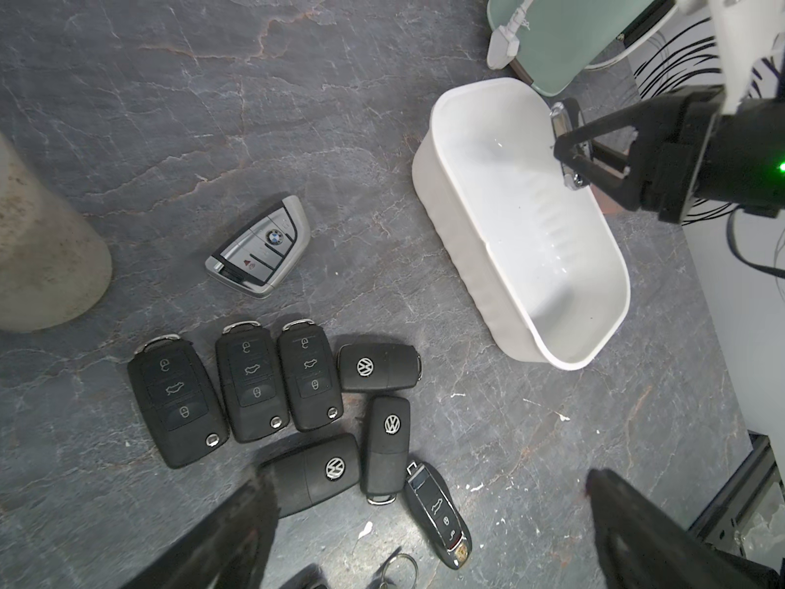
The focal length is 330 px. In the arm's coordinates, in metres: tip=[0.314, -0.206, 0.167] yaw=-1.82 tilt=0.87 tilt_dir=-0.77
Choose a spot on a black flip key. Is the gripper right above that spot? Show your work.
Black flip key: pixel (319, 471)
Where the gripper would land: (318, 432)
Gap right in the picture ≈ 0.002 m
Gap up in the picture ≈ -0.022 m
Picture right, in the arm's axes = (cos(yaw), sin(yaw)) = (cos(-1.82), sin(-1.82)) = (-0.247, -0.969)
Picture up, in the arm's axes = (-sin(yaw), cos(yaw)) = (0.969, -0.247)
Move = gap right × picture right + gap up × picture up = 0.002 × (-0.247, -0.969) + (-0.022) × (0.969, -0.247) = (-0.022, 0.003) m
Target = tip + move = (0.314, -0.206) + (-0.022, 0.003) = (0.292, -0.203) m
Distance to move = √((-0.022)² + 0.003²) = 0.022 m
Lined up (within 0.02 m)? 0.022 ≥ 0.02, so no
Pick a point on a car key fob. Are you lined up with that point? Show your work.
Car key fob: pixel (171, 385)
Where the gripper would land: (318, 432)
Gap right in the picture ≈ -0.082 m
Gap up in the picture ≈ 0.028 m
Picture right, in the arm's axes = (cos(yaw), sin(yaw)) = (cos(-1.82), sin(-1.82)) = (-0.247, -0.969)
Picture up, in the arm's axes = (-sin(yaw), cos(yaw)) = (0.969, -0.247)
Move = gap right × picture right + gap up × picture up = -0.082 × (-0.247, -0.969) + 0.028 × (0.969, -0.247) = (0.047, 0.073) m
Target = tip + move = (0.314, -0.206) + (0.047, 0.073) = (0.361, -0.133) m
Distance to move = √(0.047² + 0.073²) = 0.087 m
Lined up (within 0.02 m)? 0.087 ≥ 0.02, so no
